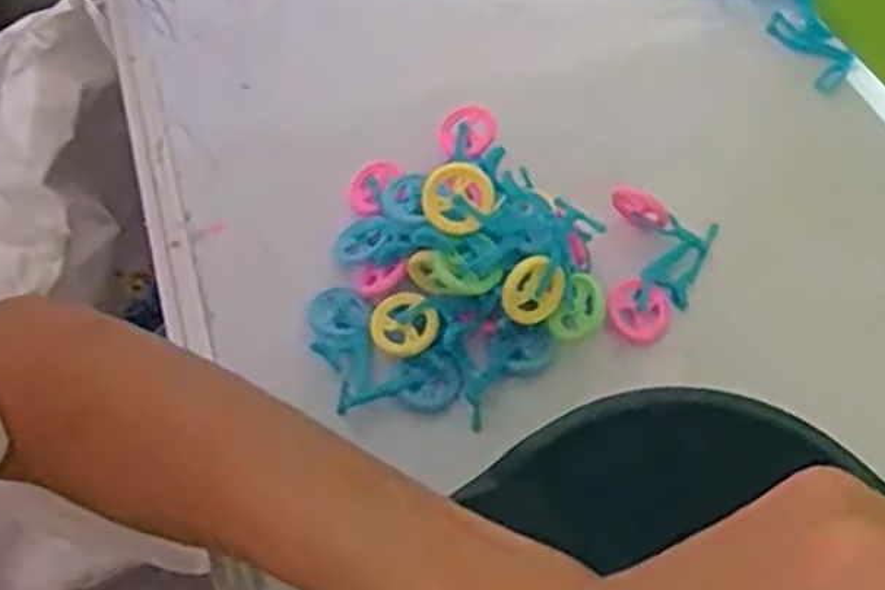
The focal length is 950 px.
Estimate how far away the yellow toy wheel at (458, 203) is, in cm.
40.0
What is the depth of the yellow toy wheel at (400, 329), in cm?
41.7
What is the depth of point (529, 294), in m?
0.400
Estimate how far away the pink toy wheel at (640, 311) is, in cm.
43.4
